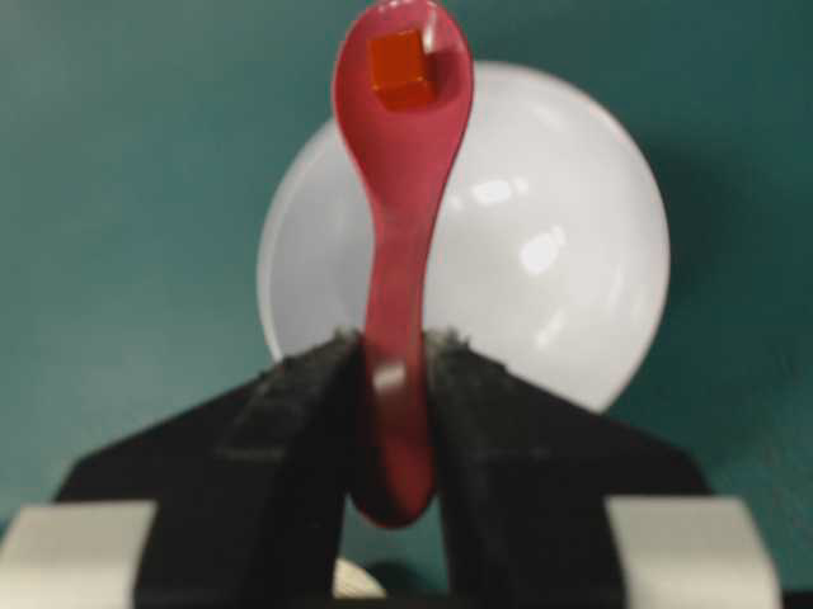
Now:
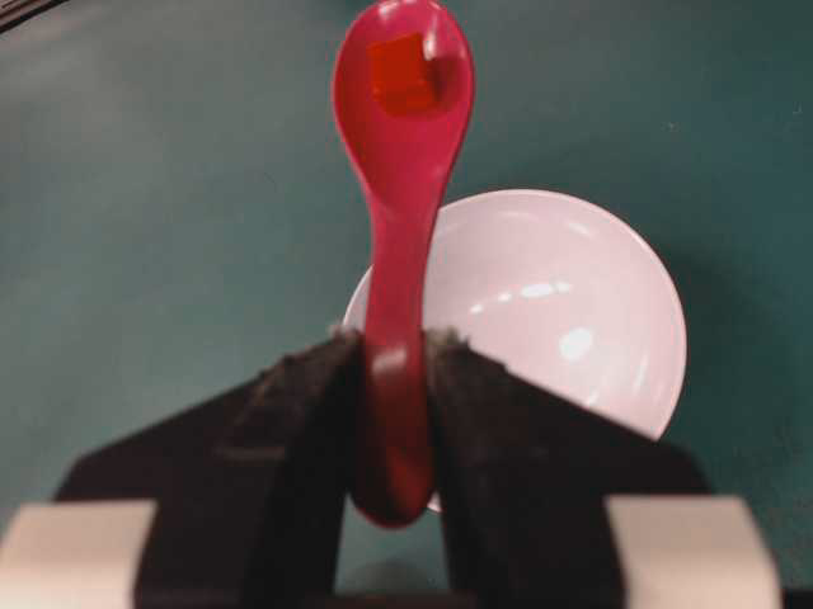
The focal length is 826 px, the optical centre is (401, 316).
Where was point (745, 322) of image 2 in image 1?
[736, 223]
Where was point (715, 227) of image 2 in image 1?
[702, 112]
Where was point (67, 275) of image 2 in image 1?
out of view
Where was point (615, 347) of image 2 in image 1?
[585, 256]
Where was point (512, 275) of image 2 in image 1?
[465, 176]
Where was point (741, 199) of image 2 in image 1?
[732, 78]
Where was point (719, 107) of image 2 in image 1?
out of view
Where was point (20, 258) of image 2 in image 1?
out of view
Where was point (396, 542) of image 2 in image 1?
hidden
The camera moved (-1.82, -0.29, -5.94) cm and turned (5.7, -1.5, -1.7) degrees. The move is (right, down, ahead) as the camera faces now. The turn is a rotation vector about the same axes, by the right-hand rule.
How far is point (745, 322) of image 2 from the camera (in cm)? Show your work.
In image 1: (736, 223)
Lens distortion: small
With the camera's turn undone = (736, 223) rotated by (-5.7, 1.5, 1.7) degrees = (761, 315)
Shift in x = 761 - 745 = 16 px
Pixels from centre = 761 - 401 = 360 px
Depth = (focal length * move right - pixels from centre * move ahead) / shift = (826 * (-1.82) - 360 * (-5.94)) / 16 = (-1503.32 - (-2138.4)) / 16 = 635.08 / 16 = 39.7 cm
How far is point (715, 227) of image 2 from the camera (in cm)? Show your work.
In image 1: (702, 112)
Lens distortion: small
With the camera's turn undone = (702, 112) rotated by (-5.7, 1.5, 1.7) degrees = (725, 205)
Shift in y = 205 - 227 = -22 px
Pixels from centre = 205 - 316 = -111 px
Depth = (focal length * move down - pixels from centre * move ahead) / shift = (826 * (-0.29) - (-111) * (-5.94)) / (-22) = (-239.54 - 659.34) / (-22) = -898.88 / (-22) = 40.9 cm
